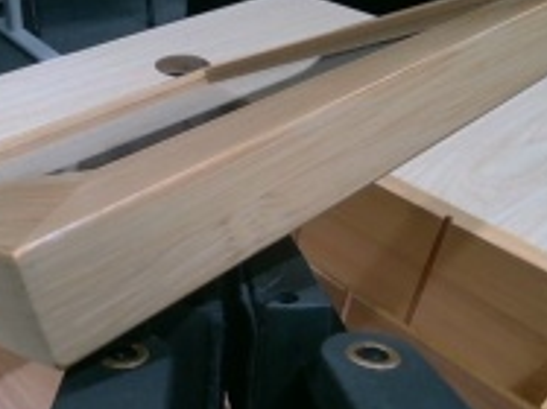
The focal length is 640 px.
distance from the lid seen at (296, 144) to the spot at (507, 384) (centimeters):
24.5
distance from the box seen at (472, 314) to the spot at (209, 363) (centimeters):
23.7
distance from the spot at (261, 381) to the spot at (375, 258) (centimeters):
24.2
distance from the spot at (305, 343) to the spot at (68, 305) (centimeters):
3.0
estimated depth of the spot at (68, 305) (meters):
0.064
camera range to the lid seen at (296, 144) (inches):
3.4
